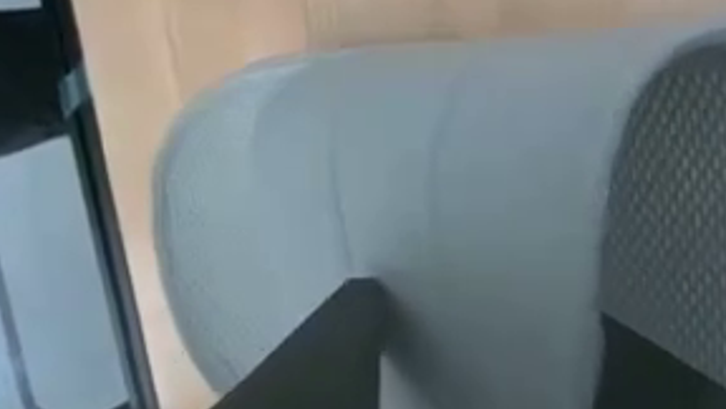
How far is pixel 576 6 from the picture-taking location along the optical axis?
137mm

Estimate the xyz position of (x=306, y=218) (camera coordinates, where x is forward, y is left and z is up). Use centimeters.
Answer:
(13.1, 0.9, -0.2)

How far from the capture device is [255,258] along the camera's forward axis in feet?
0.497

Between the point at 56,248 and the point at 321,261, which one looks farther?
the point at 56,248

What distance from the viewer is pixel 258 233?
0.489 feet

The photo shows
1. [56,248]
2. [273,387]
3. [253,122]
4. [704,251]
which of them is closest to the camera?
[273,387]

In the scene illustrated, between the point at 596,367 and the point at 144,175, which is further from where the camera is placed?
the point at 144,175

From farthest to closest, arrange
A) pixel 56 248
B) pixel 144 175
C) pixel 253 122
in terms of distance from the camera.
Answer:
1. pixel 56 248
2. pixel 144 175
3. pixel 253 122

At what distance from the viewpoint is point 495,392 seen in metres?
0.095

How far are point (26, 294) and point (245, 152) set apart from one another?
2.187 m

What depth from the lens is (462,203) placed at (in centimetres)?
9.7

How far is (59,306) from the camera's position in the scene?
2.062 m

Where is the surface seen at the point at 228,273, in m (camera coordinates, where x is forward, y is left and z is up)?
(0.161, 0.026, -0.013)

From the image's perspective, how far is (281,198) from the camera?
139 millimetres

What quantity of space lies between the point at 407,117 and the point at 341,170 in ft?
0.052

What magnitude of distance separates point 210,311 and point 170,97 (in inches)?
5.25

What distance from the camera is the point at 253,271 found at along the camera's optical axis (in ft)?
0.498

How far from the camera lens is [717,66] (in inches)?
4.00

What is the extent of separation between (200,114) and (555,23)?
7.3 centimetres

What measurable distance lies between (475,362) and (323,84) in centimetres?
5.5

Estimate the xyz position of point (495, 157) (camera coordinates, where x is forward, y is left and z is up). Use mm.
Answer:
(95, -15, 5)

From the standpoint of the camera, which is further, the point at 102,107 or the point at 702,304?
the point at 102,107

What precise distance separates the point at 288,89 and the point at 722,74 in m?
0.070
